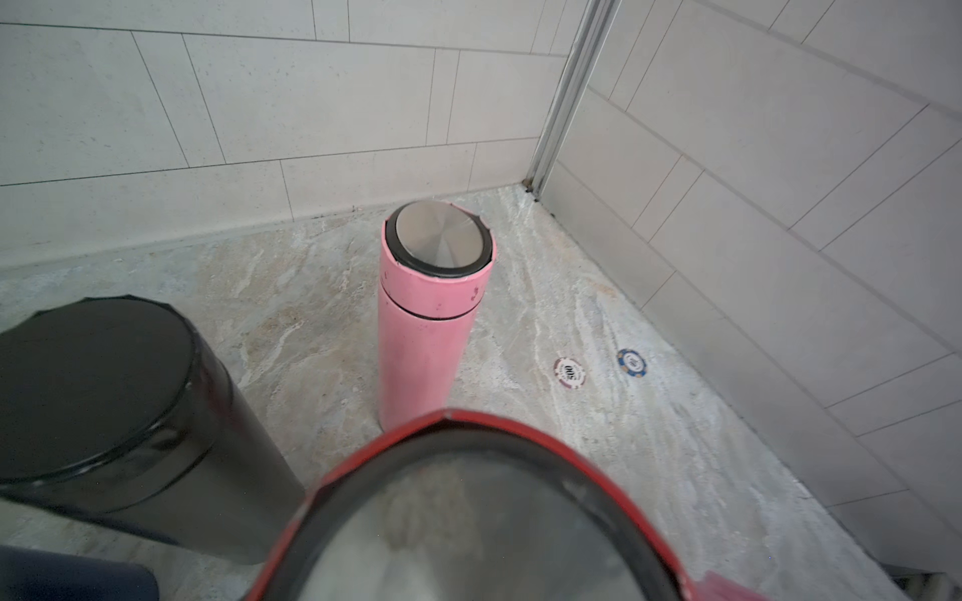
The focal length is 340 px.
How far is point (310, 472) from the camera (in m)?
0.30
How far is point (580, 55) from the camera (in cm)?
51.7
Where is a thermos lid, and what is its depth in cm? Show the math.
Position in the image: (439, 239)
Endpoints: (386, 228), (492, 249)
Apparent size = sqrt((492 - 386)^2 + (249 - 228)^2) = 108 px
Actual size: about 5.7 cm
Distance from the camera = focal length * actual size / apparent size = 340 * 5.7 / 108 = 17.9 cm
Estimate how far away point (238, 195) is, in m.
0.43
